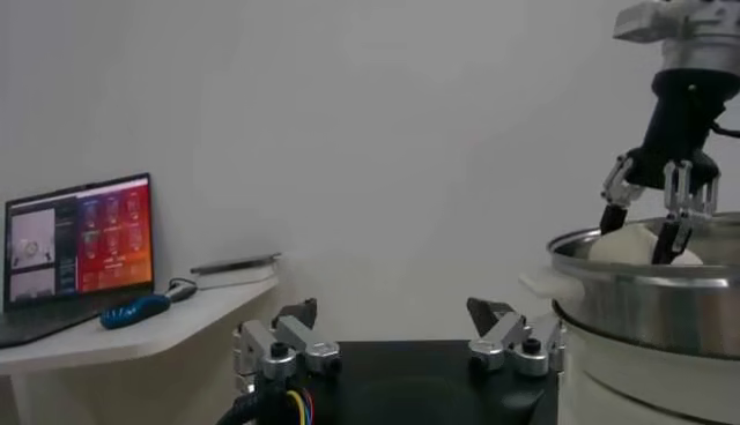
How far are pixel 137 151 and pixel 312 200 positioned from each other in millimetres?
384

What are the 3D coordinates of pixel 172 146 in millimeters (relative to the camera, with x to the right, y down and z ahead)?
(-403, -141, 759)

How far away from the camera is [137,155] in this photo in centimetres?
77.0

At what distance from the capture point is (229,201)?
2.448 ft

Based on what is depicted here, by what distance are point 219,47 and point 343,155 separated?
12.92 inches

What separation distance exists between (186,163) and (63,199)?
0.904 ft

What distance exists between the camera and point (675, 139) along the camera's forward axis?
360mm

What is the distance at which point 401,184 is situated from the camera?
69.7cm

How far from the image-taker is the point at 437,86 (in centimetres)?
68.0

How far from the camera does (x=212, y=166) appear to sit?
0.749 m

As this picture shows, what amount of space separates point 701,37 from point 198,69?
0.769m

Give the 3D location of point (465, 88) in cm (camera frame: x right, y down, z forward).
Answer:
(16.3, -22.7, 67.2)

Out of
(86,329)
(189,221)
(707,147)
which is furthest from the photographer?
(189,221)

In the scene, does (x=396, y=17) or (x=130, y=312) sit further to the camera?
(x=396, y=17)

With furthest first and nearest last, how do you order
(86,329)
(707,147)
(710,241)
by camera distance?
(707,147) → (86,329) → (710,241)

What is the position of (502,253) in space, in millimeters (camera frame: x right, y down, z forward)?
(230, 67, 677)

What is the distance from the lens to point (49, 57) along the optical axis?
31.05 inches

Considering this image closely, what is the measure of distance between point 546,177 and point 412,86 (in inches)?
11.29

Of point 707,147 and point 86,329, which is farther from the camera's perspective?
point 707,147

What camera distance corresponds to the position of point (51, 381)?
80.9 cm

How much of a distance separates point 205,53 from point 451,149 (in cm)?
51.5

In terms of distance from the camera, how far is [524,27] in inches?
25.64

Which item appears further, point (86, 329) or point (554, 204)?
point (554, 204)
